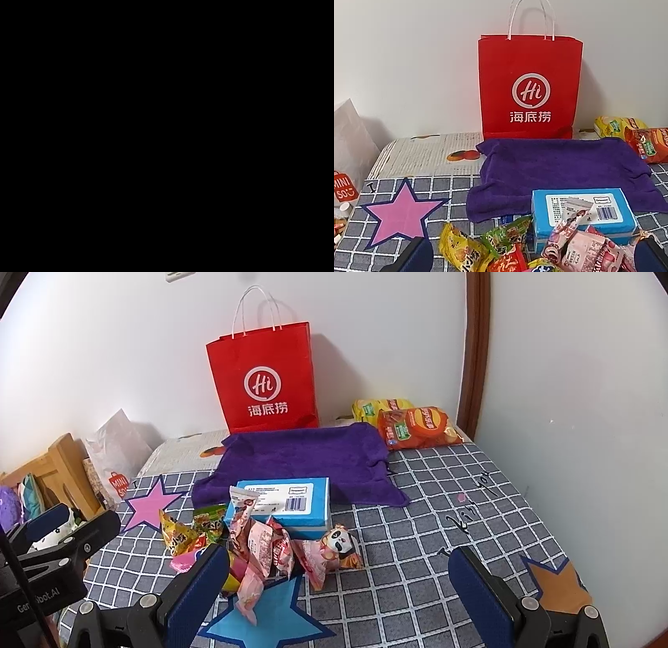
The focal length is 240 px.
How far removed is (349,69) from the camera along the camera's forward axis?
1.923 feet

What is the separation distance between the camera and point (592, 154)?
56.1 cm

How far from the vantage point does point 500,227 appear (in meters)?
0.32

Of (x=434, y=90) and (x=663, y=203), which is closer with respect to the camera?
(x=663, y=203)

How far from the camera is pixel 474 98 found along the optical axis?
0.66m

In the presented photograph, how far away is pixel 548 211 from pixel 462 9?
51.3 cm

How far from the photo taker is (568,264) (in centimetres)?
29.2

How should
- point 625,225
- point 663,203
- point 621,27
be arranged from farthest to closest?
point 621,27 → point 663,203 → point 625,225

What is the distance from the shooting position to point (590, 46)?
2.020ft

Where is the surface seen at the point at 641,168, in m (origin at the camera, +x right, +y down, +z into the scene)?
(0.304, 0.065, 0.459)

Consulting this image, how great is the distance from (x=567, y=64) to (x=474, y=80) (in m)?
0.25

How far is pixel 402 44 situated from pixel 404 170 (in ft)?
1.07

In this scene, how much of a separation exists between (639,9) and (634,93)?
276 millimetres

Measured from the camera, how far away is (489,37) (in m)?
0.56

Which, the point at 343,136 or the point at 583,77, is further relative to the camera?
the point at 583,77

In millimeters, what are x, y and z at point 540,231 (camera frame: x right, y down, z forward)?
(53, 130, 313)

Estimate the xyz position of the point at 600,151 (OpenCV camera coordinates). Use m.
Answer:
(0.244, 0.036, 0.562)

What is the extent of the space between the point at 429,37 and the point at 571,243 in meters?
0.57

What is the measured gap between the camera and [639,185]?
442mm

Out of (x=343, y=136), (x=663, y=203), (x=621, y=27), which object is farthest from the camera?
(x=621, y=27)

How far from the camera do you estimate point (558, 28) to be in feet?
1.94

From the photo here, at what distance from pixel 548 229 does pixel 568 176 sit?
0.21m
